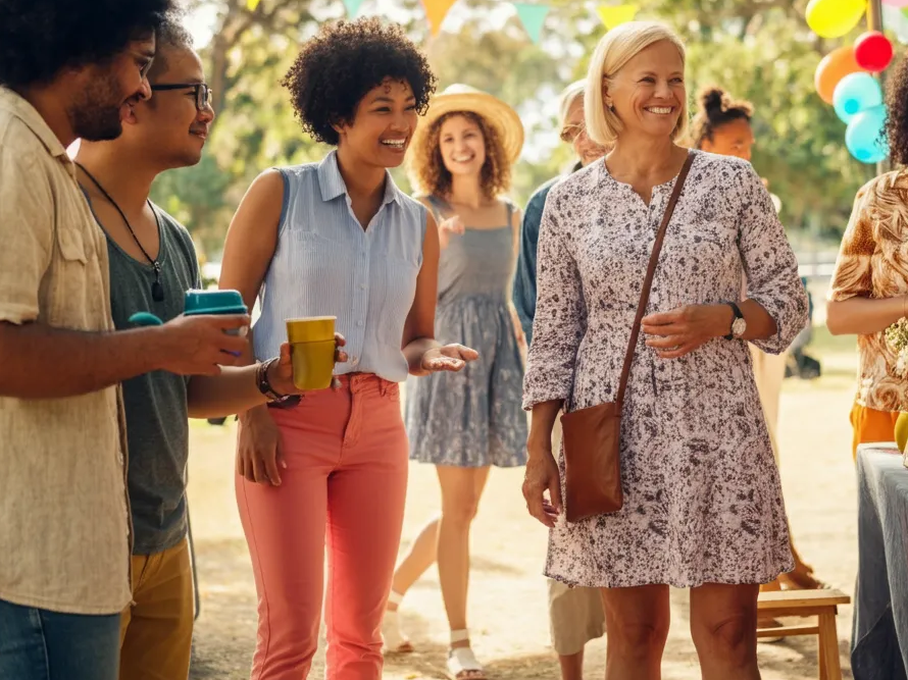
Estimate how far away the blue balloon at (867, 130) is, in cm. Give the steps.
Opposite edges: (868, 107), (868, 163)
Physical span ≈ 27.7 cm
Span in pixels = 163 − 107 = 56 px
Focal length ≈ 1360 px
Depth = focal length × physical span / span in pixels = 1360 × 27.7 / 56 = 672.7 cm
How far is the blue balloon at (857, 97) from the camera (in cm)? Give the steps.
Opposite edges: (833, 108), (879, 82)
Physical span ≈ 26.3 cm
Span in pixels = √((879 − 833)² + (108 − 82)²) = 53 px
Depth = focal length × physical span / span in pixels = 1360 × 26.3 / 53 = 674.9 cm
